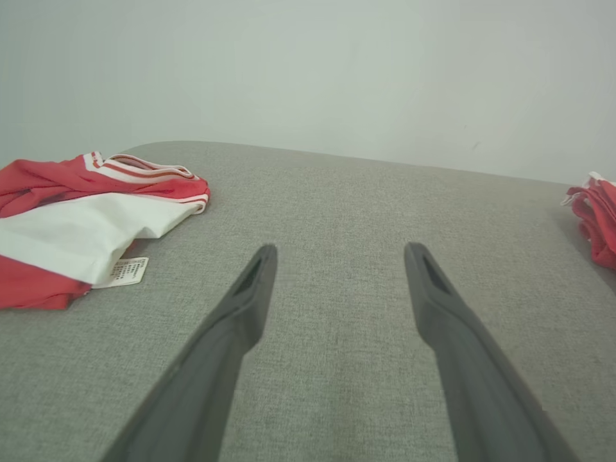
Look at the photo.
Q1. From where this photo was taken, how far away is pixel (x=151, y=194)?
1: 112 centimeters 2: 30 centimeters 3: 58 centimeters 4: 15 centimeters
A1. 2

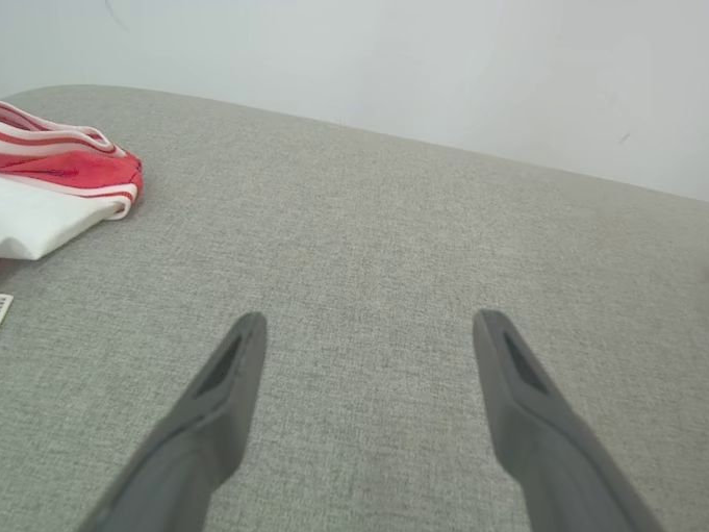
Q2. From where this photo was taken, how far away is pixel (x=600, y=167)?
1: 93 centimeters 2: 59 centimeters
A2. 2

